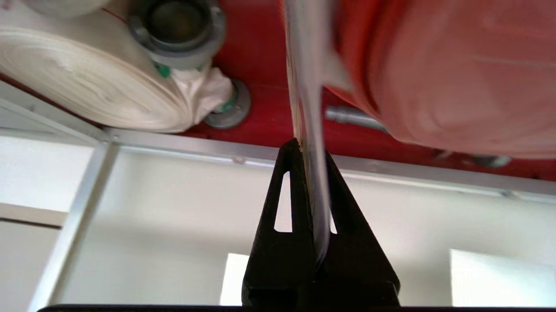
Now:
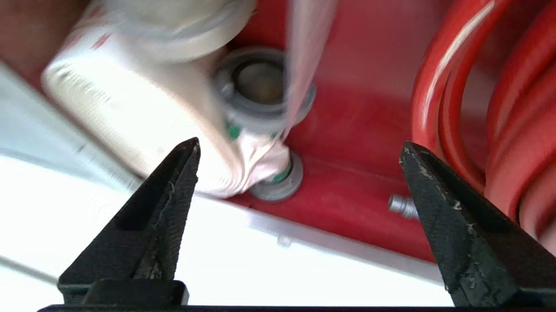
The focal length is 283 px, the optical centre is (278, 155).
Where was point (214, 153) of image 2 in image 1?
[151, 93]
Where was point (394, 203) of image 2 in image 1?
[328, 112]
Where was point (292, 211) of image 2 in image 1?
[246, 134]
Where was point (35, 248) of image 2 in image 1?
[28, 203]
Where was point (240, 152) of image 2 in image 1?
[177, 89]
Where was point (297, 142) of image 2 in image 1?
[237, 71]
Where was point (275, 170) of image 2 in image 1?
[220, 100]
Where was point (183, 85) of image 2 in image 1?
[100, 35]
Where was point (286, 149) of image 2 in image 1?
[227, 79]
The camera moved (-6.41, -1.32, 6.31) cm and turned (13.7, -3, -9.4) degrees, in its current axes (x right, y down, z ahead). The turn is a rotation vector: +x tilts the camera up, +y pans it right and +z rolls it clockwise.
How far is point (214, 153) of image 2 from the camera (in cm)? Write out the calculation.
Same point in image 1: (151, 93)
Lens distortion: small
Corrected for the turn = (151, 93) rotated by (-13.7, 3, 9.4) degrees = (178, 144)
Disparity in x = 178 - 214 = -36 px
Pixels from centre = 178 - 278 = -100 px
Depth = (focal length * move right - pixels from centre * move ahead) / disparity = (283 * (-6.41) - (-100) * 6.31) / (-36) = (-1814.03 - (-631)) / (-36) = -1183.03 / (-36) = 32.9 cm
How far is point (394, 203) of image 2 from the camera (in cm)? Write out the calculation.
Same point in image 1: (328, 112)
Lens distortion: small
Corrected for the turn = (328, 112) rotated by (-13.7, 3, 9.4) degrees = (344, 190)
Disparity in x = 344 - 394 = -50 px
Pixels from centre = 344 - 278 = 66 px
Depth = (focal length * move right - pixels from centre * move ahead) / disparity = (283 * (-6.41) - 66 * 6.31) / (-50) = (-1814.03 - 416.46) / (-50) = -2230.49 / (-50) = 44.6 cm
